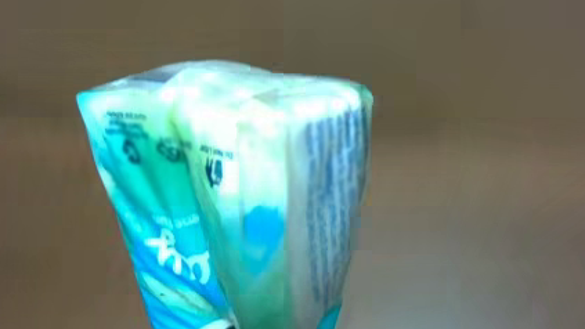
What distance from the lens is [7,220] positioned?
486 mm

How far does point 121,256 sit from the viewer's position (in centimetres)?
45.0

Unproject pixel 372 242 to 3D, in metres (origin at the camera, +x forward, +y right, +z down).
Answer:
(0.434, 0.078, 0.076)

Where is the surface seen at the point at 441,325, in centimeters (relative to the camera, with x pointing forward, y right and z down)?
(38.6, 13.0, 14.0)

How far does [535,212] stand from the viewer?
0.44m

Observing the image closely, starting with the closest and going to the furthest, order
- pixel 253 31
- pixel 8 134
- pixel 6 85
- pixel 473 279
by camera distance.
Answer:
1. pixel 253 31
2. pixel 473 279
3. pixel 6 85
4. pixel 8 134

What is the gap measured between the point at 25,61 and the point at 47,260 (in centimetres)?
20.5

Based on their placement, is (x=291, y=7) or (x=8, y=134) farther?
(x=8, y=134)

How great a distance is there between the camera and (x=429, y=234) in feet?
1.42

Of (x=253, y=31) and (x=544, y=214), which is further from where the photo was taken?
(x=544, y=214)

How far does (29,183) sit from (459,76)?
18.73 inches

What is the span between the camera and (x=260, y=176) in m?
0.07

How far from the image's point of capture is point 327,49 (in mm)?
382

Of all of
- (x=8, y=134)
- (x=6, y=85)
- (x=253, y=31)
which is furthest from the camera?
(x=8, y=134)

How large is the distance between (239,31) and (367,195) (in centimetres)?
20.5

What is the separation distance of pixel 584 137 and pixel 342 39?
25.3 centimetres

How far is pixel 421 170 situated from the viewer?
47.3 centimetres

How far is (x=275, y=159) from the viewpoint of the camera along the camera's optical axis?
0.228ft

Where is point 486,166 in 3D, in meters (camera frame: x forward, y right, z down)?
(0.468, 0.200, 0.003)

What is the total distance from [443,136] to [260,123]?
0.42 metres

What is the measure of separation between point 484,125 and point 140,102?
1.355 feet

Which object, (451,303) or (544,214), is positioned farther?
(544,214)

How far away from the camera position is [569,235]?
0.42 meters
